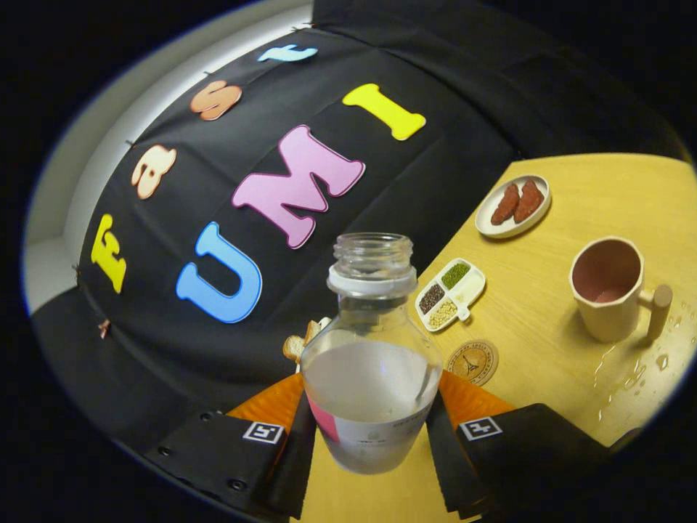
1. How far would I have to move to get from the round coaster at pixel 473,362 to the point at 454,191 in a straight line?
Approximately 25.4 inches
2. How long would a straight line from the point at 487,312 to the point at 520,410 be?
Approximately 13.4 inches
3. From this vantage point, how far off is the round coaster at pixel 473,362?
Approximately 11.4 inches
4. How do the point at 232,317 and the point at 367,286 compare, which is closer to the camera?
The point at 367,286
